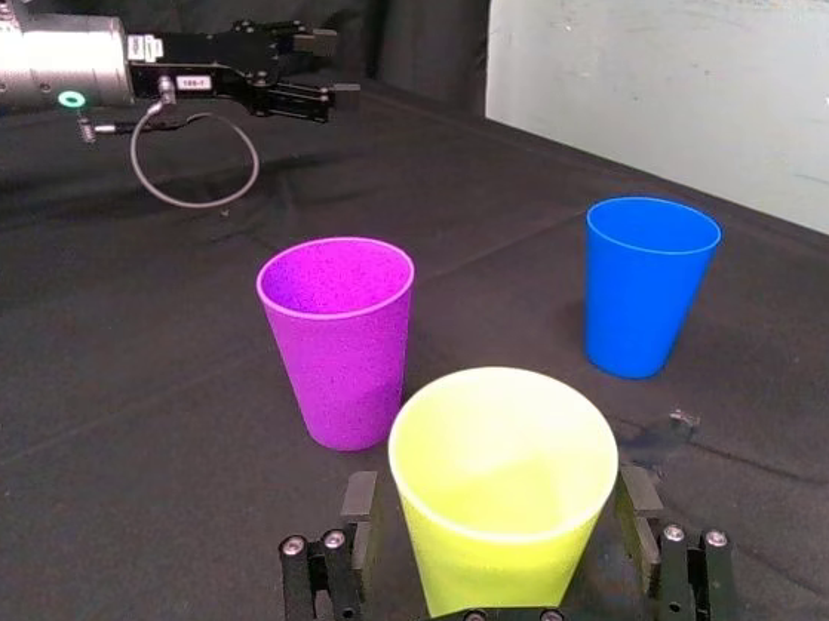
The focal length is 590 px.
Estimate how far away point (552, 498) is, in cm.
18.3
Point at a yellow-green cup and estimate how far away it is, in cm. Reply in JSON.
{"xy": [503, 455], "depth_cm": 18.4}
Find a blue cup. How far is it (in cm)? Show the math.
Location: (631, 326)
Endpoints: (654, 199), (654, 374)
Span in pixels = 374 - 199 = 175 px
Real span ≈ 9.3 cm
Distance from the camera = focal length * real span / span in pixels = 590 * 9.3 / 175 = 31.4 cm
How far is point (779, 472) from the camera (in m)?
0.260
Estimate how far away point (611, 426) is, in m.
0.281
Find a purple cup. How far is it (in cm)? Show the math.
Location: (334, 297)
Endpoints: (318, 441), (340, 238)
Span in pixels = sqrt((340 - 318)^2 + (441 - 238)^2) = 204 px
Real span ≈ 9.3 cm
Distance from the camera = focal length * real span / span in pixels = 590 * 9.3 / 204 = 26.9 cm
